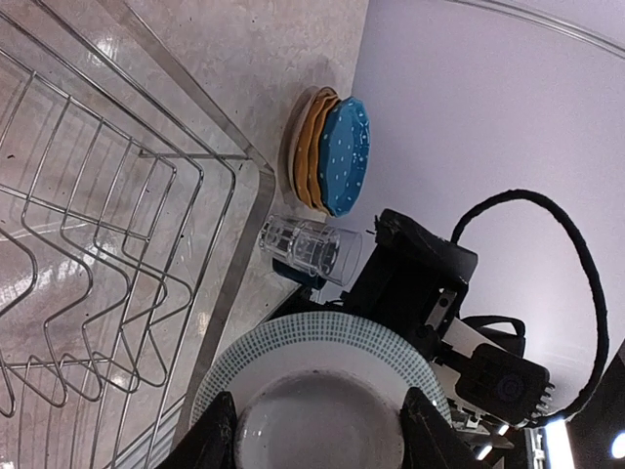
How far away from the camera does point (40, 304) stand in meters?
0.192

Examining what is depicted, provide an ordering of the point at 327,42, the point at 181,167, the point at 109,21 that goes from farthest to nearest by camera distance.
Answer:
the point at 327,42
the point at 181,167
the point at 109,21

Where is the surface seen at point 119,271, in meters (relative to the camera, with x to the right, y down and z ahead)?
(-0.166, 0.031, 0.262)

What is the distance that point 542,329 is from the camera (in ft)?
2.474

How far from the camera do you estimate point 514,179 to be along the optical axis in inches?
27.53

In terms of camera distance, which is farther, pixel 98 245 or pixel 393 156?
pixel 393 156

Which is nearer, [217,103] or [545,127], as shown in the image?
[217,103]

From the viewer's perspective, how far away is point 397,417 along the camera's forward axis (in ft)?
0.274

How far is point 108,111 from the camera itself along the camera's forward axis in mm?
210

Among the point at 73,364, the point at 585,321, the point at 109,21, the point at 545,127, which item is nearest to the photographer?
the point at 109,21

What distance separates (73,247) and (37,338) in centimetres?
7.7

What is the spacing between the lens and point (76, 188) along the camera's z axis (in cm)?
20.4

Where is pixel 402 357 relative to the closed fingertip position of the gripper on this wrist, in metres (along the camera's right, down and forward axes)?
(0.026, -0.013, 0.005)

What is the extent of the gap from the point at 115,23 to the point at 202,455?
10.10 inches

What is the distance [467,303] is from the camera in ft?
2.683

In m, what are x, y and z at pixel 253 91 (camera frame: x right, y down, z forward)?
(-0.071, -0.169, 0.378)

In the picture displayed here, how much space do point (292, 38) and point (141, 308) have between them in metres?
0.378

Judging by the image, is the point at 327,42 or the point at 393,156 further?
the point at 393,156

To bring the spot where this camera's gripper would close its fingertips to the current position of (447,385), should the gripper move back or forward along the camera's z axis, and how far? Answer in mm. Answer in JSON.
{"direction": "forward", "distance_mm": 98}

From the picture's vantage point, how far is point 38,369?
195 mm

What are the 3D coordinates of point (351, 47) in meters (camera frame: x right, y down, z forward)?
(0.076, -0.380, 0.627)

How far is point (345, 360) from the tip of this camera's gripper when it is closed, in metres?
0.017

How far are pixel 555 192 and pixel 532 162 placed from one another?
92 mm

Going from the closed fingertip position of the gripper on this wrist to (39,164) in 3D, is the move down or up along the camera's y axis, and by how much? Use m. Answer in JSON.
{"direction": "up", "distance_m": 0.095}

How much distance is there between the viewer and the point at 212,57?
0.290 m

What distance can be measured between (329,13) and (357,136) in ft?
0.737

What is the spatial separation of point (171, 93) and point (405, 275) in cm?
23.6
